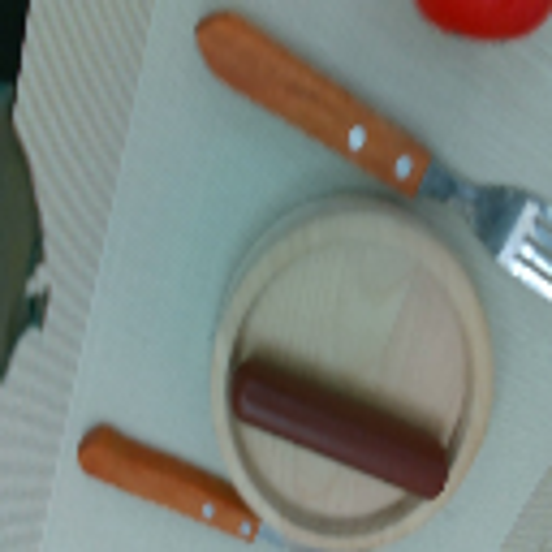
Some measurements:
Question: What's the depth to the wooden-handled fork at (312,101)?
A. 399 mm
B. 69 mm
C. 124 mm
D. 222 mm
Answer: D

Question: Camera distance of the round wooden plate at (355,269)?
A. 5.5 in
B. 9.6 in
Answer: B

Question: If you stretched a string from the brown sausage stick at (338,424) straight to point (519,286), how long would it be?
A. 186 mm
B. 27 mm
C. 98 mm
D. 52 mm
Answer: C

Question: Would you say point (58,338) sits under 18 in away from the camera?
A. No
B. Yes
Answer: B

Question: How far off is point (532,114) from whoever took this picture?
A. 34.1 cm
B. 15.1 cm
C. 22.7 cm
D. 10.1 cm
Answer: C

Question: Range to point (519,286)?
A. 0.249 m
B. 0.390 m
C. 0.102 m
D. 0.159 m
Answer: A

